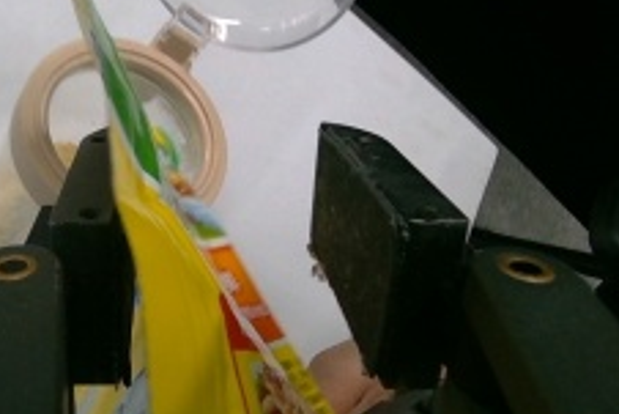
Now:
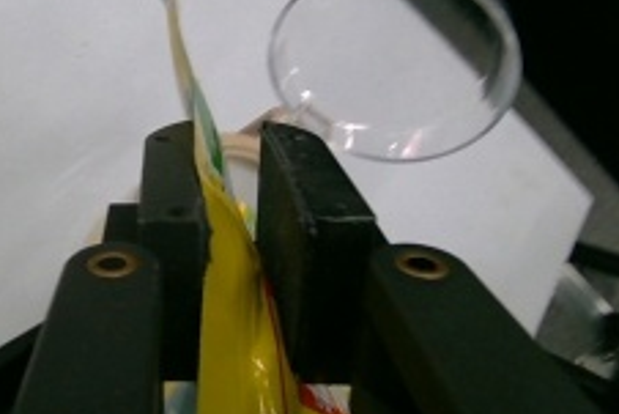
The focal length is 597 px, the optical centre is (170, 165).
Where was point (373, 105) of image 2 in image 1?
out of view
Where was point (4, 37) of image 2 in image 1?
out of view
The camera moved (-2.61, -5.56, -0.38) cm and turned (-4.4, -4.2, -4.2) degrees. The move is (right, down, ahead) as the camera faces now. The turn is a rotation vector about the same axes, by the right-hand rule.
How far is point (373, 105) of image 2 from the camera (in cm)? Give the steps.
In image 1: out of view, so can't triangulate
Estimated depth ≈ 22.2 cm
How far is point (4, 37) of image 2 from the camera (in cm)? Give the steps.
In image 1: out of view, so can't triangulate
Estimated depth ≈ 31.2 cm
